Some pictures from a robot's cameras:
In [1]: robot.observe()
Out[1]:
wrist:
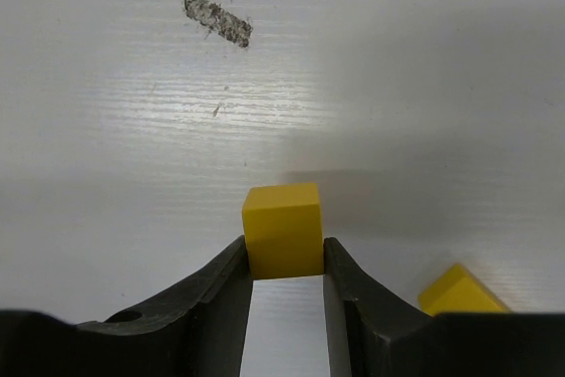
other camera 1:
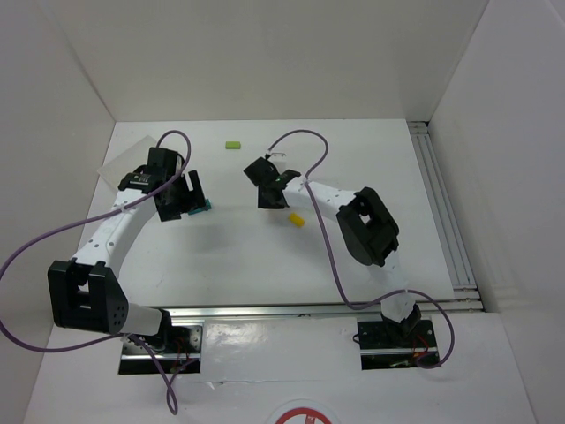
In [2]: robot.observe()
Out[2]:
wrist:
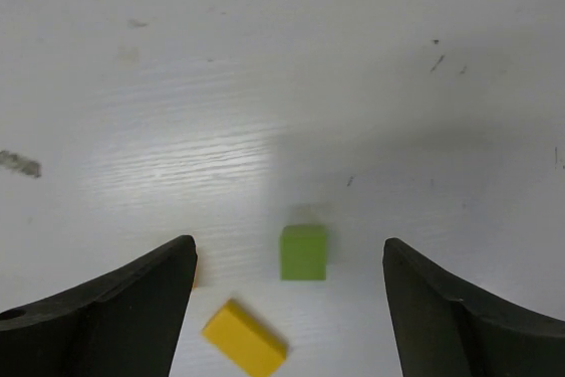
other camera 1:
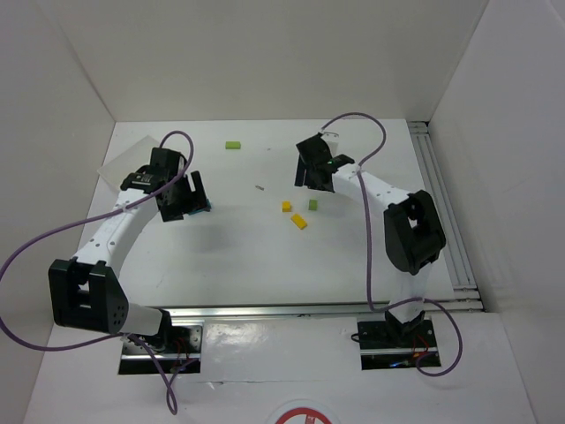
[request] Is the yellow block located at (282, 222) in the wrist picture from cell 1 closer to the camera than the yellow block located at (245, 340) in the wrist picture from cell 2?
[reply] Yes.
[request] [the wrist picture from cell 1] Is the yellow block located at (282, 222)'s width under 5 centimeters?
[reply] Yes.
